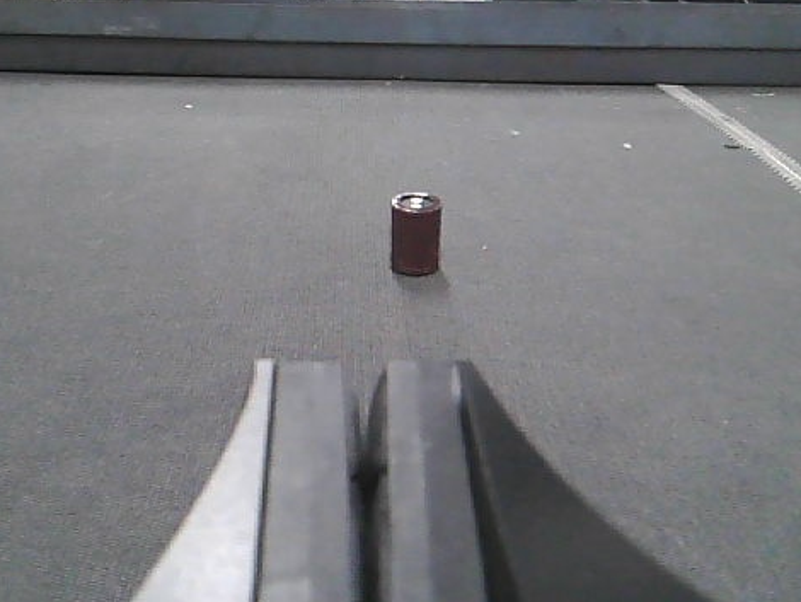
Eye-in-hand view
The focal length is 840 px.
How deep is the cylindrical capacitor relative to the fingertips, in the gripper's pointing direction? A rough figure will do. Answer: ~0.34 m
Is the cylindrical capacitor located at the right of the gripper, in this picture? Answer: yes
